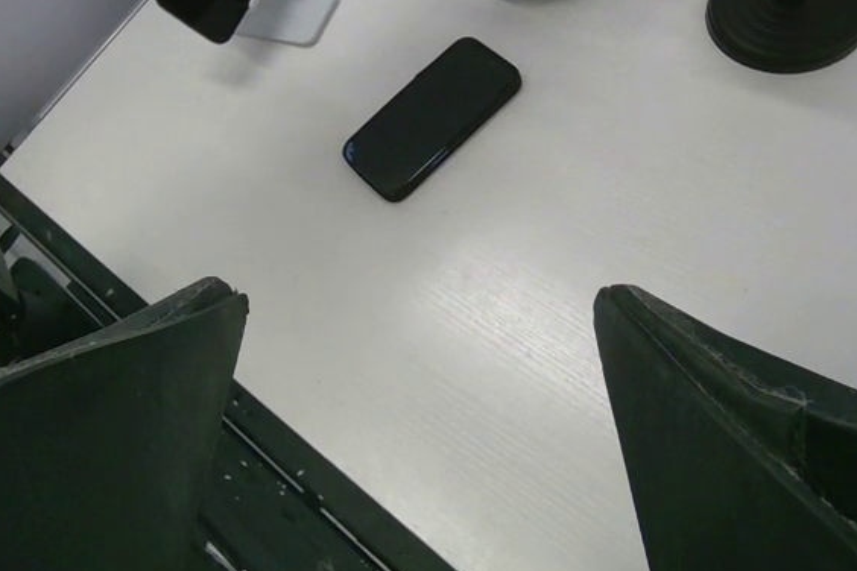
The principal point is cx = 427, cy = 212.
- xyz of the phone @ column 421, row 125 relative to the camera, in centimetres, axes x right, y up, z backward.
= (-0.5, 7.1, -53.2)
